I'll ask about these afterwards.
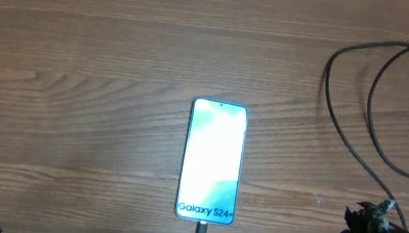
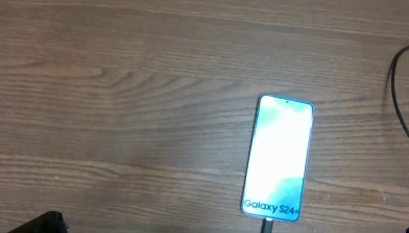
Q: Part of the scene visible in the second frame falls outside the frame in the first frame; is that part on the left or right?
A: Left.
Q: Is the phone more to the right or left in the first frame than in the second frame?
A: Left.
